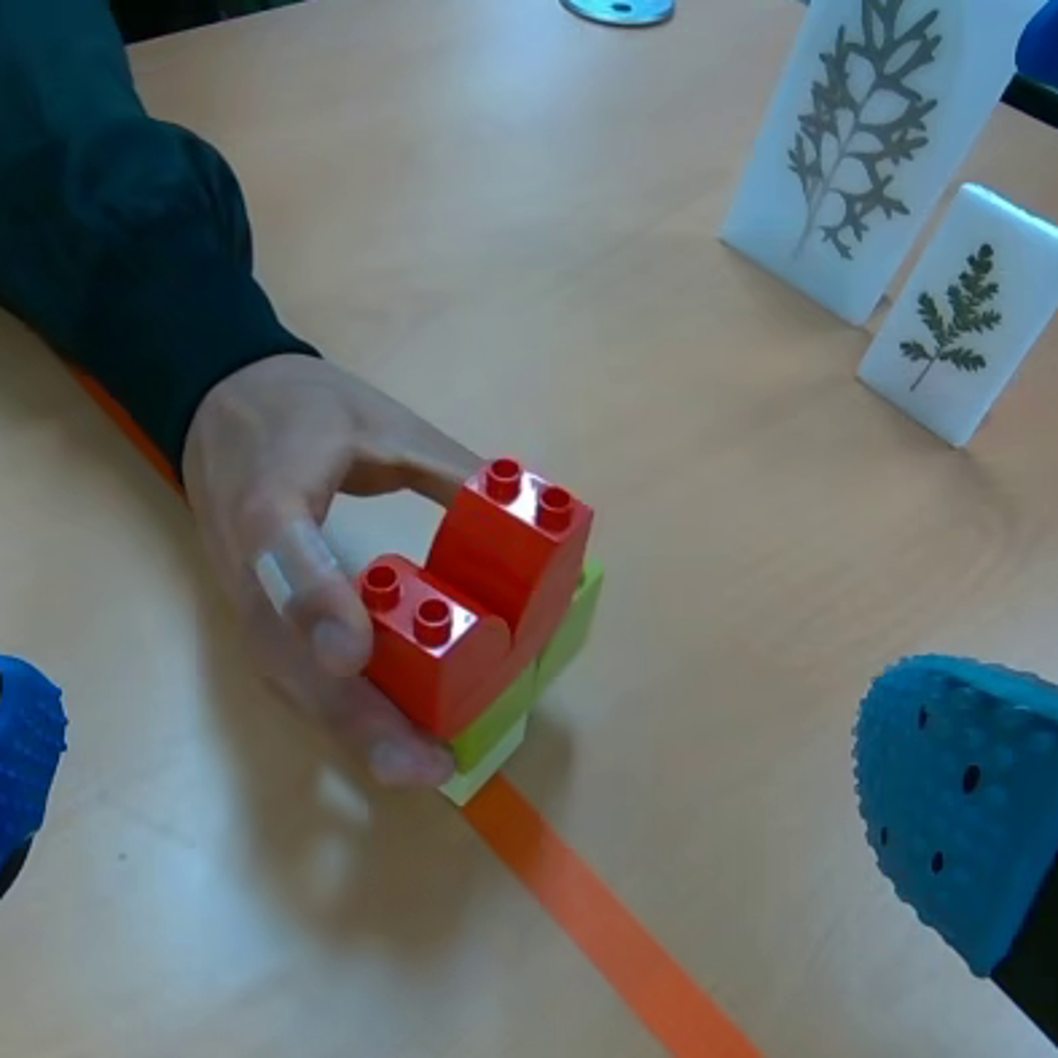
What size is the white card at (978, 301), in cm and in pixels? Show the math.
Actual span ≈ 8.6 cm
Edges: (912, 414), (1030, 215)
Span in the image = √((1030 − 912)² + (414 − 215)²) = 231 px
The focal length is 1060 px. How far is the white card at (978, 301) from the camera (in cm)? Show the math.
Distance = focal length × actual span / span in the image = 1060 × 8.6 / 231 = 39.5 cm
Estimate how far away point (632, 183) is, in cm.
52.3
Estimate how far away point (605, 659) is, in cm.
35.6
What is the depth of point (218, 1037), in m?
0.28
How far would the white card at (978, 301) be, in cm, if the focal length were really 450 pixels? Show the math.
Distance = focal length × actual span / span in the image = 450 × 8.6 / 231 = 16.8 cm
